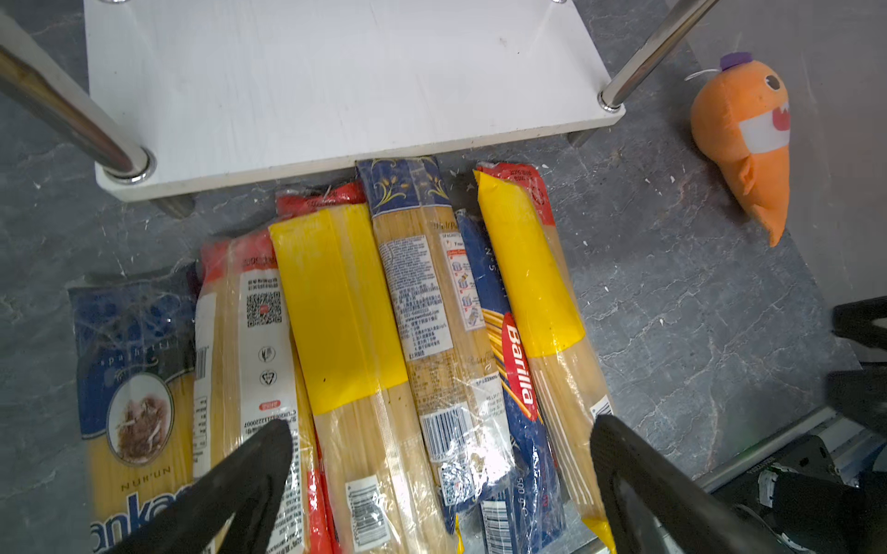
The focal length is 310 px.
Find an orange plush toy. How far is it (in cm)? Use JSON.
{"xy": [740, 120], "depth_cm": 40.2}
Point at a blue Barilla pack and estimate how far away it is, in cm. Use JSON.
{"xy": [522, 514], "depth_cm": 23.4}
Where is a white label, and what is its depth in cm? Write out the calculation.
Position in the image: (423, 329)
Edge pixels: (402, 238), (429, 355)
Size in the image = √((429 − 402)² + (355 − 238)²) = 120 px
Physical size ≈ 8.8 cm
Depth = focal length × physical size ÷ size in the image = 310 × 8.8 ÷ 120 = 22.7 cm
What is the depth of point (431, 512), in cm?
20.7
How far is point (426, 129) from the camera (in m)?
0.295
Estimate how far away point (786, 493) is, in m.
0.319
